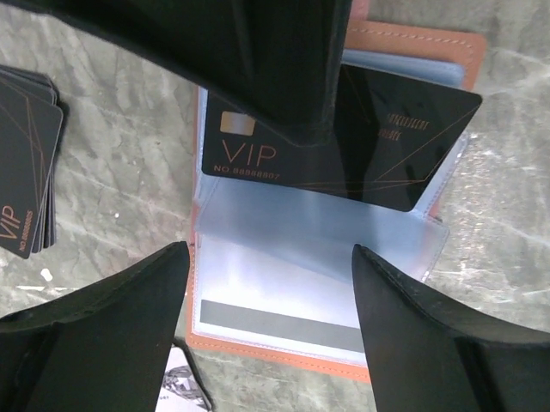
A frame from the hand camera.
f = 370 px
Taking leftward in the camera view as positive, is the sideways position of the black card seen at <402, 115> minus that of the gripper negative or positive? negative
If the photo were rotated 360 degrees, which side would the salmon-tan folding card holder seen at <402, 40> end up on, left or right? right
